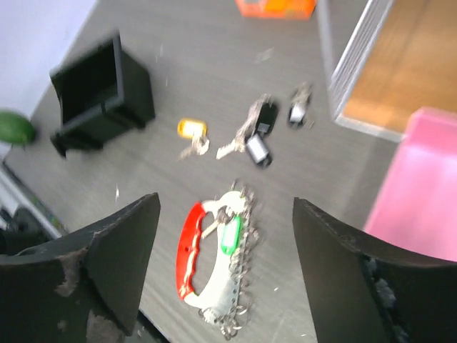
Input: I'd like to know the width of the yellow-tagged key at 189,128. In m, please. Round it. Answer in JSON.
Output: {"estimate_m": 0.03}
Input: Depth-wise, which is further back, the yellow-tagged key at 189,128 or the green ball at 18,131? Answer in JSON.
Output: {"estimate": "green ball"}
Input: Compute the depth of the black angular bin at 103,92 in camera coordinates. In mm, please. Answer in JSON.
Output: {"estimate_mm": 487}
